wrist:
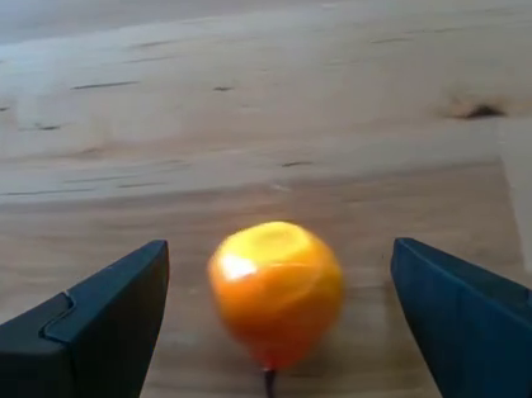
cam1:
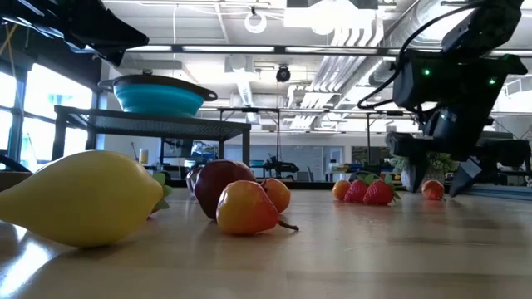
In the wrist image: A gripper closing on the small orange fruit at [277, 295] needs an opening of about 3.0 cm.
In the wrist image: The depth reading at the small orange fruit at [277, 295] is 9.1 cm.
